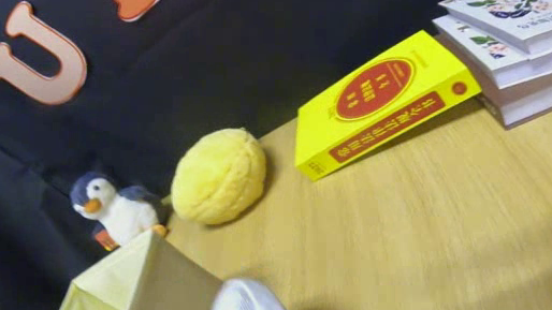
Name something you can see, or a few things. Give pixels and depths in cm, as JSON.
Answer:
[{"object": "small penguin plush", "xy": [116, 209], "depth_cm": 63.4}, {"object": "yellow round plush", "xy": [220, 176], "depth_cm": 49.1}, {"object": "yellow book", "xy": [385, 102], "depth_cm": 41.9}, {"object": "wooden table", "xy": [438, 268], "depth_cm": 26.3}]

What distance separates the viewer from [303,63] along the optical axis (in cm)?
68.6

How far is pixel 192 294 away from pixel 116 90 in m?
0.662

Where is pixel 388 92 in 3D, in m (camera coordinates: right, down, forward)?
(0.141, -0.096, 0.430)

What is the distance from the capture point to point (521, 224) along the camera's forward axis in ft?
0.801

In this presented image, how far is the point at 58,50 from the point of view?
2.292ft

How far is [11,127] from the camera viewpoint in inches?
33.86

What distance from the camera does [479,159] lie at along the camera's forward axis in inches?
12.99

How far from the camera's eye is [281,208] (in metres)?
0.480

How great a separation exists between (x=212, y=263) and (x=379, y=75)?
15.46 inches

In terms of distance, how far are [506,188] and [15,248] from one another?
3.881 ft

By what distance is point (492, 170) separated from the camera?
0.309 meters

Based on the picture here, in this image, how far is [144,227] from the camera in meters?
0.647

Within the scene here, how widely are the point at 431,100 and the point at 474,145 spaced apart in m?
0.075

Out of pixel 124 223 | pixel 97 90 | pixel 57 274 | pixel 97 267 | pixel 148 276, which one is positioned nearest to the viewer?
pixel 148 276

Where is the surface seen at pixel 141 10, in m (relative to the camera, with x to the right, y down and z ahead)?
(-0.254, -0.358, 0.633)

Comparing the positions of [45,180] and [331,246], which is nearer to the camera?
[331,246]

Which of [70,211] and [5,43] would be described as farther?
[70,211]
